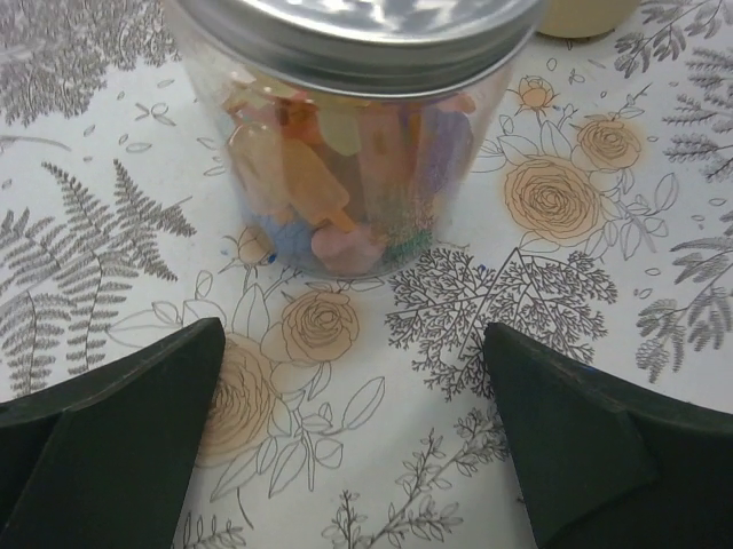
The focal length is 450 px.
| depth of point x=126, y=208 (cm) | 17.2 |
| distance camera to point x=107, y=504 (cm) | 8.3 |
| distance camera to point x=370, y=523 (cm) | 13.3 |
| Euclidean point x=370, y=523–point x=520, y=414 (cm) | 5.6 |
| nearer to lens (point x=316, y=383 / point x=520, y=414) | point x=520, y=414 |
